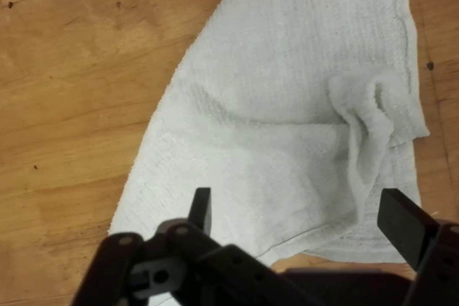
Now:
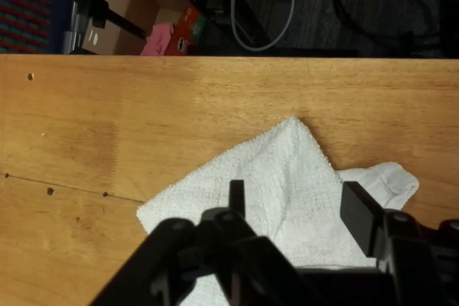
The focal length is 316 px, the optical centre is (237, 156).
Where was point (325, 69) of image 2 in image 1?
out of view
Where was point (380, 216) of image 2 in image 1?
on the gripper
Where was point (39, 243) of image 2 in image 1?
[84, 60]
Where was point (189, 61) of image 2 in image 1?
out of view
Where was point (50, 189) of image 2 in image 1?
out of view
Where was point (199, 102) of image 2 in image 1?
out of view
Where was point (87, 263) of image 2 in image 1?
[152, 47]
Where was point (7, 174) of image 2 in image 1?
[13, 7]
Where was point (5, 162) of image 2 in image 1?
out of view
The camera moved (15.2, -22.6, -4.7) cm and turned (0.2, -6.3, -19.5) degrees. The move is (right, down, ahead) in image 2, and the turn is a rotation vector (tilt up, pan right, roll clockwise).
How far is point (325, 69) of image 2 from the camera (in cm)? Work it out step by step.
In image 1: out of view, so can't triangulate
Estimated depth ≈ 25.6 cm
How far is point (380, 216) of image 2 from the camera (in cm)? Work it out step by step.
In image 1: it moves with the camera, so can't triangulate
Estimated depth ≈ 12.8 cm
